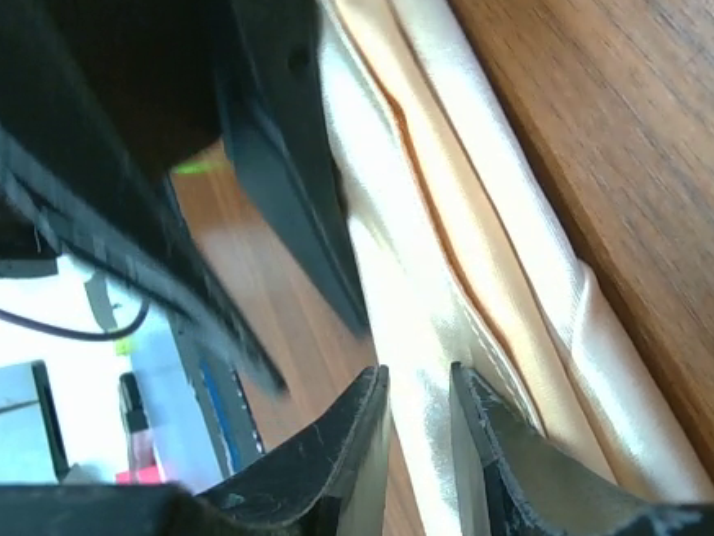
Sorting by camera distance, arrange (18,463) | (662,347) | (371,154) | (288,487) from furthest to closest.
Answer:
(18,463), (371,154), (662,347), (288,487)

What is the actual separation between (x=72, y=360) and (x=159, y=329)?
2106 millimetres

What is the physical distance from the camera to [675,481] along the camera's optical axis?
3.87 inches

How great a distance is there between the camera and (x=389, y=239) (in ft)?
0.53

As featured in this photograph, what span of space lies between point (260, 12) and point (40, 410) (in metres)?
2.69

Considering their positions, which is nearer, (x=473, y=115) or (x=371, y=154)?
(x=473, y=115)

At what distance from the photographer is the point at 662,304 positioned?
0.10 m

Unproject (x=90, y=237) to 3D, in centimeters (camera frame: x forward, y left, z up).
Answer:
(16.4, 6.4, 0.7)

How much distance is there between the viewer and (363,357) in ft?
0.70

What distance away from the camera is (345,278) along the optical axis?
7.18 inches

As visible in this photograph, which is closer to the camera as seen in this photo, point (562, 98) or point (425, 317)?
point (562, 98)

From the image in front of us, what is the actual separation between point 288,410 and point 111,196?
0.573ft

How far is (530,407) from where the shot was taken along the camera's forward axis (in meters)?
0.12

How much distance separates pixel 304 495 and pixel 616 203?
6.9 cm

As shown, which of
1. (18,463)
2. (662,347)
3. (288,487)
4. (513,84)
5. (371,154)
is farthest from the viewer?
(18,463)

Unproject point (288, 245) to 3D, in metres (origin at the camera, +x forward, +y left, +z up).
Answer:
(0.199, 0.020, 0.007)

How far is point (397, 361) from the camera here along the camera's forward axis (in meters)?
0.17

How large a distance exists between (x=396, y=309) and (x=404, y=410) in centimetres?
2.9

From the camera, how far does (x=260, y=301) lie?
1.015ft

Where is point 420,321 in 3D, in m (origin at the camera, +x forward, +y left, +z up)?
(0.161, -0.016, -0.013)

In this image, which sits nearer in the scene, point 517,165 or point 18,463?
point 517,165

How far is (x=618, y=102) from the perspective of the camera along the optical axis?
0.10 meters
